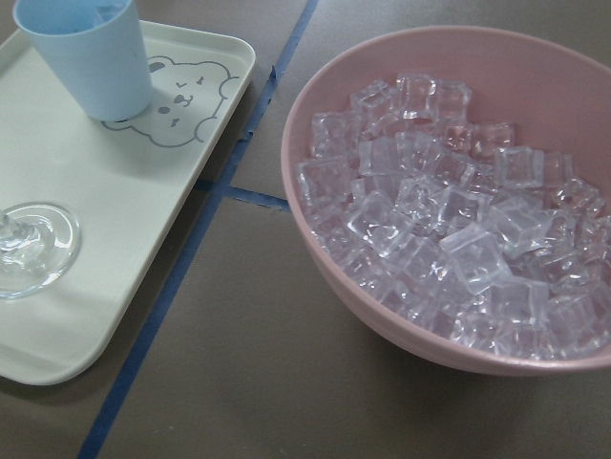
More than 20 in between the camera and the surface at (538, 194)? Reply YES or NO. NO
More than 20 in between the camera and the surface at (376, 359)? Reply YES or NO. NO
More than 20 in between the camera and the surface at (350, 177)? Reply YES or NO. NO
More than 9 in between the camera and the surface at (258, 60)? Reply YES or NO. YES
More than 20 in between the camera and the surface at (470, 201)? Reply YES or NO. NO
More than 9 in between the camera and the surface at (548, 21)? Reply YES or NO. YES
